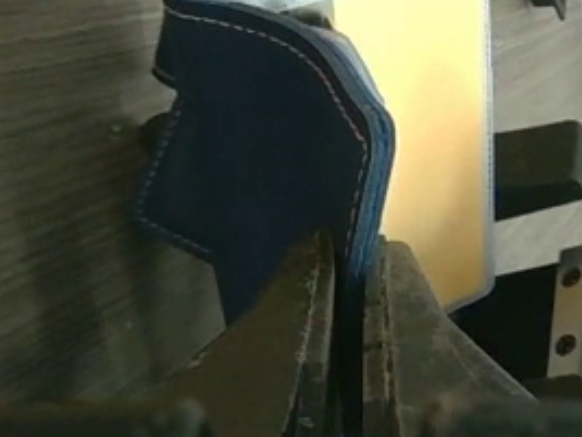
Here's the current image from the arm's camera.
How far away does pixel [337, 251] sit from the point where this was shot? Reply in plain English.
That's 13.2 cm.
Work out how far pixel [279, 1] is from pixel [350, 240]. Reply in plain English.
Looks like 6.7 cm.
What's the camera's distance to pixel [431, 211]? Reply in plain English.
23.3 cm, roughly.
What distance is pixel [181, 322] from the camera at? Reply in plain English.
Its depth is about 27.9 cm.
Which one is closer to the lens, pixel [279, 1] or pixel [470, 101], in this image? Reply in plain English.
Pixel [279, 1] sits closer.
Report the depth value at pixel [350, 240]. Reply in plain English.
It's 13.0 cm away.
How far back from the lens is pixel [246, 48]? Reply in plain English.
15.1 cm or so.
